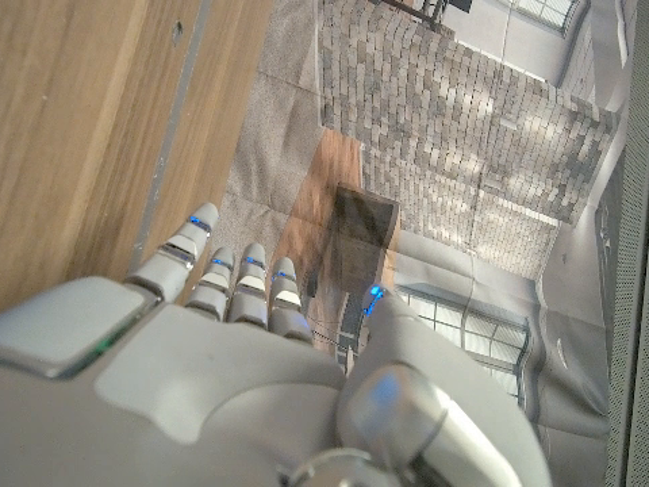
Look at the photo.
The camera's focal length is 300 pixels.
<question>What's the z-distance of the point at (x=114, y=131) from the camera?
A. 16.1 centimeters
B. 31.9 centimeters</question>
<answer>A. 16.1 centimeters</answer>
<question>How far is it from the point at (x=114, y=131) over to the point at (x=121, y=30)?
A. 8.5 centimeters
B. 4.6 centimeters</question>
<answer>B. 4.6 centimeters</answer>
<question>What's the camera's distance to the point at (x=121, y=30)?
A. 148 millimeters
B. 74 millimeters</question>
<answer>A. 148 millimeters</answer>
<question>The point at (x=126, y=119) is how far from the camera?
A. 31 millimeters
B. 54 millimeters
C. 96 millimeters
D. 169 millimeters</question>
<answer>D. 169 millimeters</answer>
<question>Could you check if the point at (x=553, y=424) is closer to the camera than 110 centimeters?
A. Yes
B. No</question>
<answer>A. Yes</answer>
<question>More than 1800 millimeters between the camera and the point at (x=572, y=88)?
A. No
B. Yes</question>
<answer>A. No</answer>
